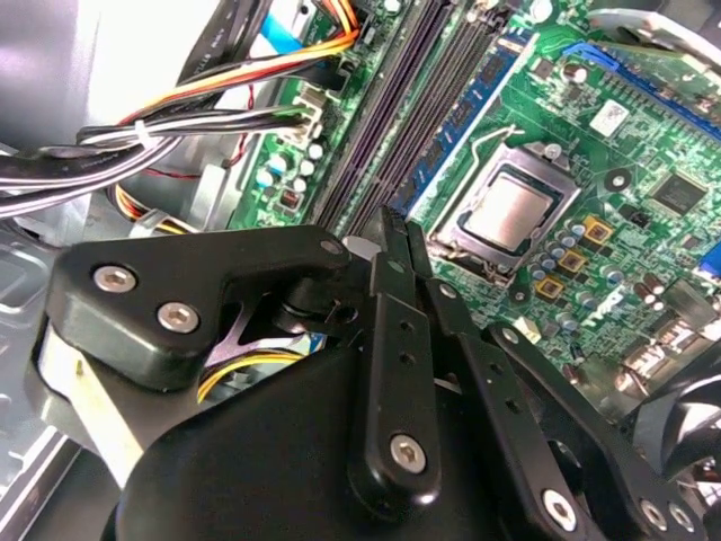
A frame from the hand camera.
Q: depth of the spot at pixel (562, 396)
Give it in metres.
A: Estimated at 0.107 metres.
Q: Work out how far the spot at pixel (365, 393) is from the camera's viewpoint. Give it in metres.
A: That's 0.075 metres.
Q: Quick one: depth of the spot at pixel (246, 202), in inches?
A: That's 8.8 inches.
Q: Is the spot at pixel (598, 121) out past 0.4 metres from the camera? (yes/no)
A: no
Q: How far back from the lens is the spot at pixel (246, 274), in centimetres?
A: That's 9.3 centimetres.
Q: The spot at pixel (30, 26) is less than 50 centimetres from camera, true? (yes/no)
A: yes
